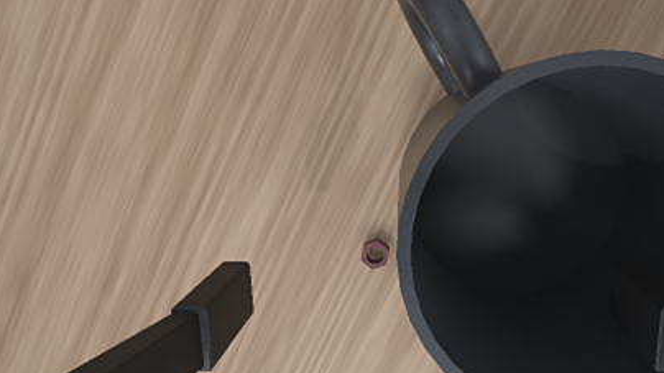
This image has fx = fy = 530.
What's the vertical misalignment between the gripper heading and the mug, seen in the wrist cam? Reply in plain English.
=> 0.011 metres up relative to the gripper axis.
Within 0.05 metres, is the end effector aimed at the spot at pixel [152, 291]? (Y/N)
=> N
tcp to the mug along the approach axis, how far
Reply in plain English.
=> 0.046 metres from the fingertips.
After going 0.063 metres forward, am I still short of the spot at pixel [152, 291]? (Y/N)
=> N
